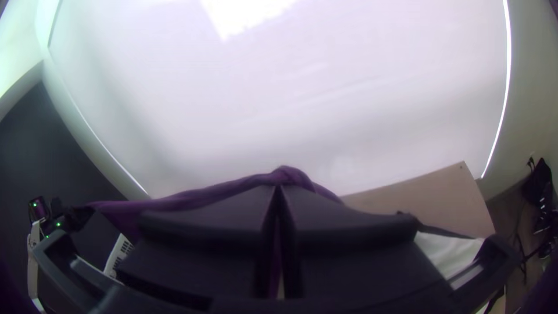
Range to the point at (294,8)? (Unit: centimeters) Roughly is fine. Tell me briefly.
From the viewpoint of this photo, the point at (294,8) is 36 centimeters away.
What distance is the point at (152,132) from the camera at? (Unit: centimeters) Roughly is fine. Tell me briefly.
In camera coordinates, the point at (152,132) has a depth of 65 centimeters.
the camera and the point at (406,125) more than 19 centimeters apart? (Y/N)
Y
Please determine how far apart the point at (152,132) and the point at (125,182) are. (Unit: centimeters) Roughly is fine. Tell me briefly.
A string stretched from the point at (152,132) to the point at (125,182) would measure 75 centimeters.
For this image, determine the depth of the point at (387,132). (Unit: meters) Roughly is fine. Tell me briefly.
From where the picture was taken, the point at (387,132) is about 0.50 meters away.
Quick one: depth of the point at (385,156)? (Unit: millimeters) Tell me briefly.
From where the picture was taken, the point at (385,156) is about 544 millimeters away.
